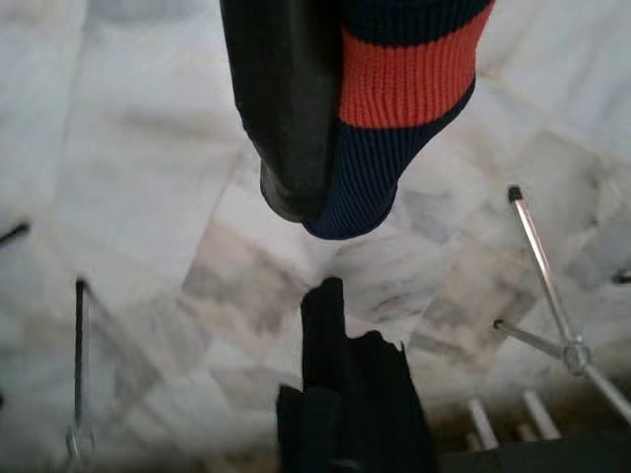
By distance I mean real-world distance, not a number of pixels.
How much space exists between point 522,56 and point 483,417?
3.405 feet

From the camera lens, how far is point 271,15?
0.214 feet

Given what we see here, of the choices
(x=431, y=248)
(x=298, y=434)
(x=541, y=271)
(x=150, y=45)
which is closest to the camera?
(x=298, y=434)

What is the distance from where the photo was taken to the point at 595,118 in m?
0.785

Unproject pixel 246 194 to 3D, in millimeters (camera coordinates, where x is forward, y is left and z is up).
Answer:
(856, 150, 98)

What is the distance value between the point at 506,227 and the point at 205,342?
0.850 m

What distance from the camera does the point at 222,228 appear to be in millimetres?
896

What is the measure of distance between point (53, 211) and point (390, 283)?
803 mm

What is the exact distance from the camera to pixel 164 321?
41.69 inches

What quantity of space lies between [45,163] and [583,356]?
1133 mm

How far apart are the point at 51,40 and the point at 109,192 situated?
11.56 inches

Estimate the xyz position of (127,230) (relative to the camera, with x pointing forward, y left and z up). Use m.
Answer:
(0.890, 0.429, 0.021)

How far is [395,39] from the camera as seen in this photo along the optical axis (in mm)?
63

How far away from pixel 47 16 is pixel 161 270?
0.545 meters

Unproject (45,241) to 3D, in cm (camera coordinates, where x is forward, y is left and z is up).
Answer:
(90.1, 62.6, -0.6)

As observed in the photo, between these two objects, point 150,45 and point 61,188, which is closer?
point 150,45

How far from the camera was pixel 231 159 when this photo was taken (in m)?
0.812

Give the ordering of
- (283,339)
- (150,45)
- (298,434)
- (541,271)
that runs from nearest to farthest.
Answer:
1. (298,434)
2. (150,45)
3. (541,271)
4. (283,339)

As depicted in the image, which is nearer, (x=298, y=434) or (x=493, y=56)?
(x=298, y=434)

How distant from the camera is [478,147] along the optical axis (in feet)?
2.655

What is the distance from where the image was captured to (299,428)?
1.668ft

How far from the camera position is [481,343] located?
1.141 metres
